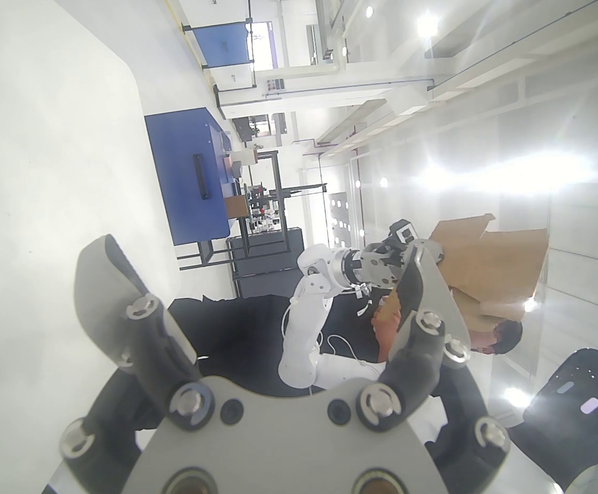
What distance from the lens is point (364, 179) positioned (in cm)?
830.9

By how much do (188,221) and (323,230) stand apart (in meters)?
6.897

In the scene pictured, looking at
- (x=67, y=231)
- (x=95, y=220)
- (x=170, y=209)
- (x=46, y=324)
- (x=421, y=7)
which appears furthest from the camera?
(x=421, y=7)

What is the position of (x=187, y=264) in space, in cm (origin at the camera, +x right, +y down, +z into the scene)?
(-102.7, 16.3, 228.6)

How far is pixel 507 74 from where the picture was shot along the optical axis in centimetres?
463.7

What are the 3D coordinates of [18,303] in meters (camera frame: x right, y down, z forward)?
(-0.299, 0.061, 0.242)

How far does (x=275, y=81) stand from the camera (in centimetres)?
594.1

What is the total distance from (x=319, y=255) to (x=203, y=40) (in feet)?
17.728

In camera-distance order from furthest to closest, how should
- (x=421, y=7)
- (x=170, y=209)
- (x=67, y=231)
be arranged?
(x=421, y=7), (x=170, y=209), (x=67, y=231)

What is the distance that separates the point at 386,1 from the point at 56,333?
23.591 ft

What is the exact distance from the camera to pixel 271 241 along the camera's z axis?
438.8cm

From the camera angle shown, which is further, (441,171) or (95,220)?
(441,171)

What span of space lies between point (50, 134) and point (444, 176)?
23.015ft

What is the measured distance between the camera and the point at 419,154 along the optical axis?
6512 mm

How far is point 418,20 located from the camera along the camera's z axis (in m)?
4.627

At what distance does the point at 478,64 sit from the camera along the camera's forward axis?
15.114 feet

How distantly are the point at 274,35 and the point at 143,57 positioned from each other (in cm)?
504.7

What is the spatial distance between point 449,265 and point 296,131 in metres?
8.165

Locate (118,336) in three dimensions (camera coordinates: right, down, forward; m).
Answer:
(-0.057, 0.029, 0.077)

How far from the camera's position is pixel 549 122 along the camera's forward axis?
4229 mm

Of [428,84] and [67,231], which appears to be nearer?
[67,231]

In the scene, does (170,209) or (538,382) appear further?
(538,382)

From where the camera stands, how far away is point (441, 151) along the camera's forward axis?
6037 mm
